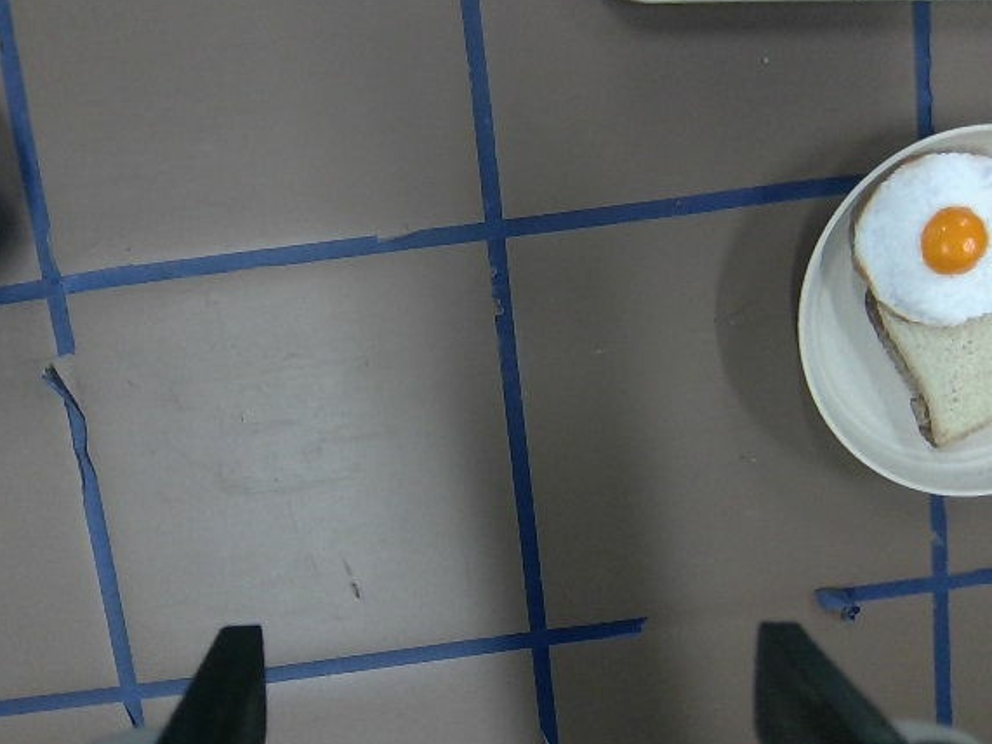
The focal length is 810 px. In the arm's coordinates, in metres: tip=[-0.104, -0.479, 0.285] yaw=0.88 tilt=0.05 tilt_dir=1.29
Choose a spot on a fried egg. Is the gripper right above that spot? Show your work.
Fried egg: pixel (919, 235)
Going straight down, the gripper lands at: (445, 409)
Gap right in the image: about 0.247 m
Gap up in the image: about 0.091 m
Image right, in the arm's axes = (cos(yaw), sin(yaw)) = (cos(0.88), sin(0.88)) = (0.637, 0.771)
Image up, in the arm's axes = (-sin(yaw), cos(yaw)) = (-0.771, 0.637)
Move = gap right * image right + gap up * image up = 0.247 * (0.637, 0.771) + 0.091 * (-0.771, 0.637) = (0.087, 0.248) m
Goal = tip + move = (-0.104, -0.479) + (0.087, 0.248) = (-0.017, -0.231) m
Length of the move = sqrt(0.087^2 + 0.248^2) = 0.263 m
Lined up (within 0.02 m)? 0.263 >= 0.02, so no
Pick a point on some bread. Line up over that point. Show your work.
Bread: pixel (944, 362)
Going straight down, the gripper lands at: (445, 409)
Gap right in the image: about 0.271 m
Gap up in the image: about 0.022 m
Image right, in the arm's axes = (cos(yaw), sin(yaw)) = (cos(0.88), sin(0.88)) = (0.637, 0.771)
Image up, in the arm's axes = (-sin(yaw), cos(yaw)) = (-0.771, 0.637)
Move = gap right * image right + gap up * image up = 0.271 * (0.637, 0.771) + 0.022 * (-0.771, 0.637) = (0.156, 0.223) m
Goal = tip + move = (-0.104, -0.479) + (0.156, 0.223) = (0.052, -0.256) m
Length of the move = sqrt(0.156^2 + 0.223^2) = 0.272 m
Already lined up (within 0.02 m)? 0.272 >= 0.02, so no
